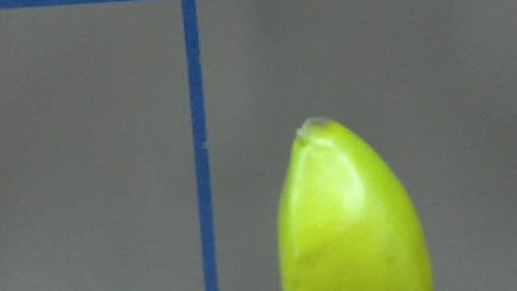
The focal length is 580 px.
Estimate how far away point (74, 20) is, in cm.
39.8
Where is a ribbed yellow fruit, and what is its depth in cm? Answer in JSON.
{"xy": [355, 265], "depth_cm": 11.9}
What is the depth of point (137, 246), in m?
0.405
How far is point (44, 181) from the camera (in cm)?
41.9
